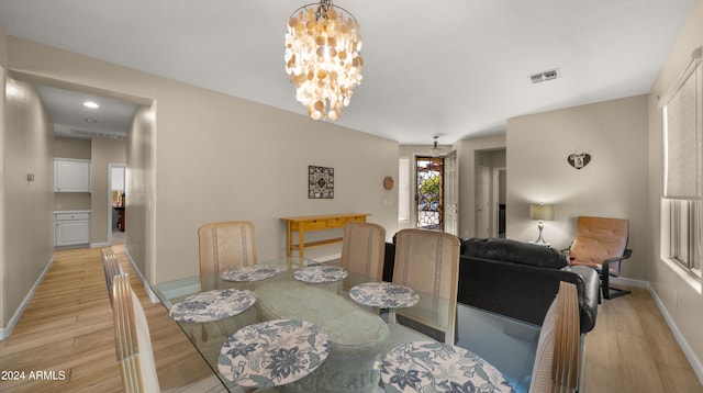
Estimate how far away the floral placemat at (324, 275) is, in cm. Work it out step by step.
Edge pixels: (293, 276), (347, 272)
True size: about 38.3 cm
Apparent size = sqrt((347 - 293)^2 + (276 - 272)^2) = 54 px
Focal length: about 280 px
Depth = focal length * true size / apparent size = 280 * 38.3 / 54 = 198.6 cm
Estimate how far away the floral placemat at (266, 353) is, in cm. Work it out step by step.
Edge pixels: (217, 365), (330, 342)
True size: about 40.4 cm
Apparent size = sqrt((330 - 217)^2 + (365 - 342)^2) = 115 px
Depth = focal length * true size / apparent size = 280 * 40.4 / 115 = 98.4 cm
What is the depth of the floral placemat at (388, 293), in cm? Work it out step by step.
Edge pixels: (349, 295), (419, 295)
True size: about 39.5 cm
Apparent size = 419 - 349 = 70 px
Depth = focal length * true size / apparent size = 280 * 39.5 / 70 = 158.0 cm
